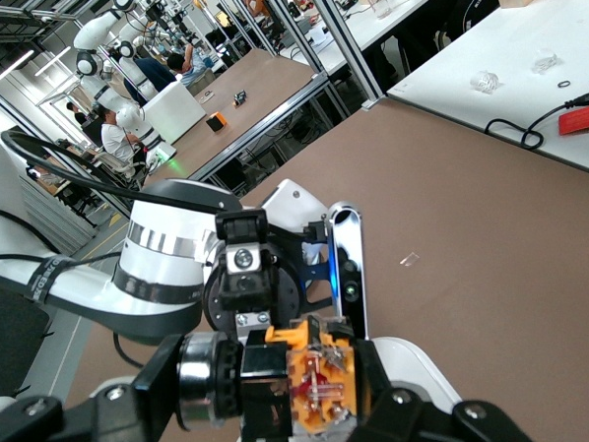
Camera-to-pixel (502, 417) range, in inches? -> 4.0 inches
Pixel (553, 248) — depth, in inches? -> 19.9 inches
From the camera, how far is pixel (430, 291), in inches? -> 22.4 inches
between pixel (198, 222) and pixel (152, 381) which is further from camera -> pixel (198, 222)
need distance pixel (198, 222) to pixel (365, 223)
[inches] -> 19.9 inches
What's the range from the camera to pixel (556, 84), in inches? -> 28.9 inches
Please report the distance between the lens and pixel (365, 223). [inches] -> 30.5 inches
